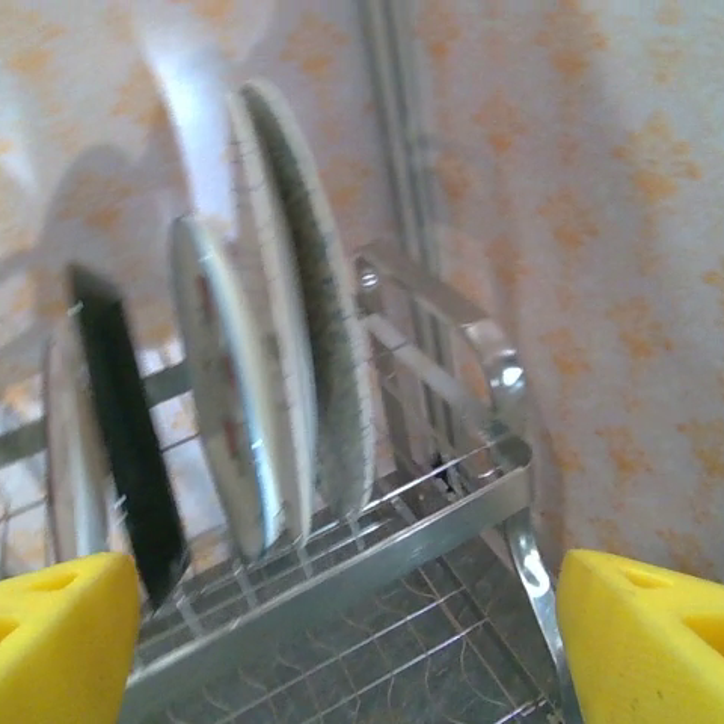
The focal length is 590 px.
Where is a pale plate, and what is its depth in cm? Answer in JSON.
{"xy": [264, 227], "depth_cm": 24.6}
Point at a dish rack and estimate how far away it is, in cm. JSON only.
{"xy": [397, 619], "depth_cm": 59.6}
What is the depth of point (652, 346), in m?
0.41
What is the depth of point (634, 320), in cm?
41.3
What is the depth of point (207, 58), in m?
0.47
